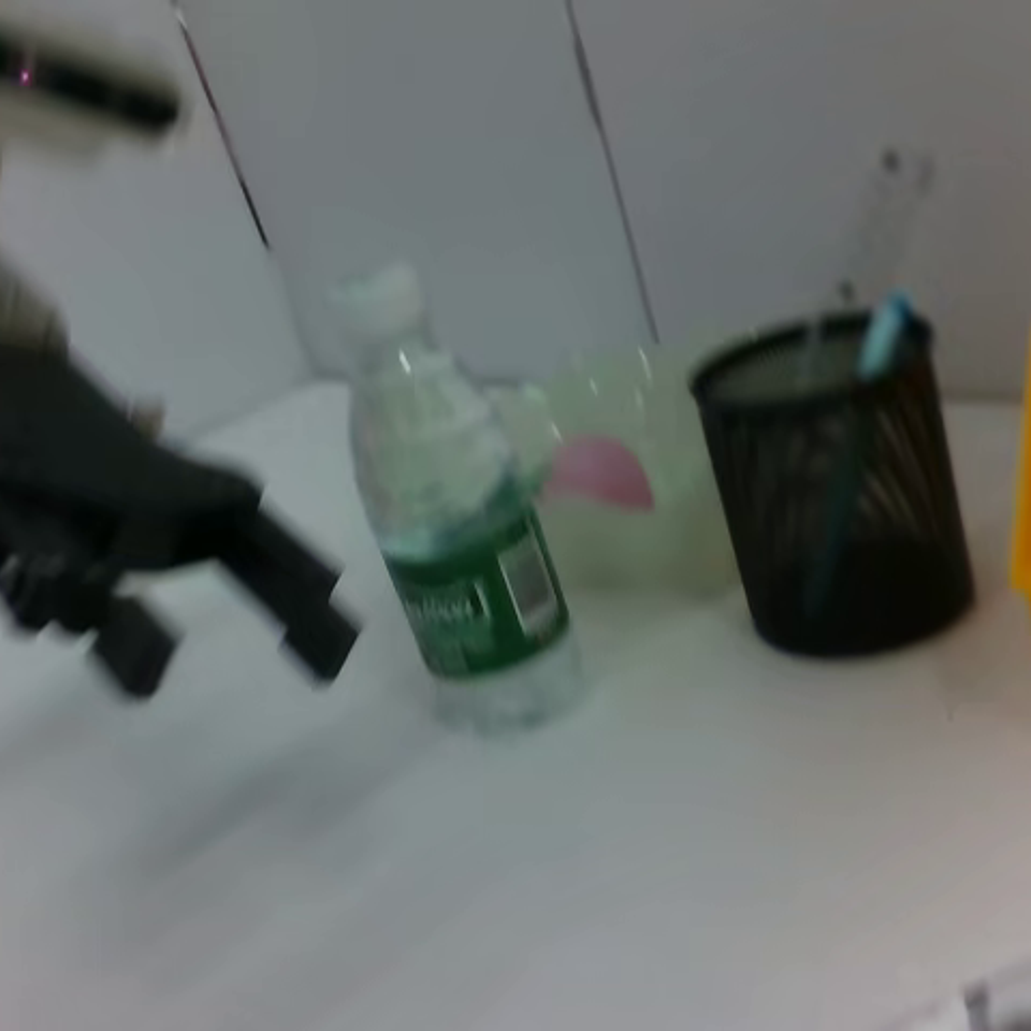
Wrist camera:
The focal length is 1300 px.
> Longest side of the bottle — how long, in inches? Leave out the unit.
6.9
